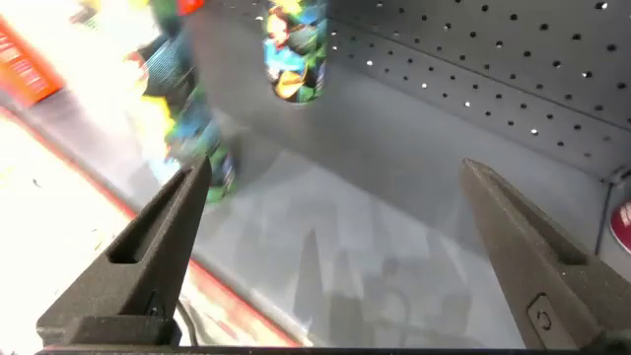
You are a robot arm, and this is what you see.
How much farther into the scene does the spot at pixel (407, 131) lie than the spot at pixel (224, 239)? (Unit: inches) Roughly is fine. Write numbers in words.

Three inches.

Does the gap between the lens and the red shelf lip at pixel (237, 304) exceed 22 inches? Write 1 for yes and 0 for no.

0

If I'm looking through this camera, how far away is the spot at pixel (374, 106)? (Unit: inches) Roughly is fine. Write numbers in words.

Sixteen inches.

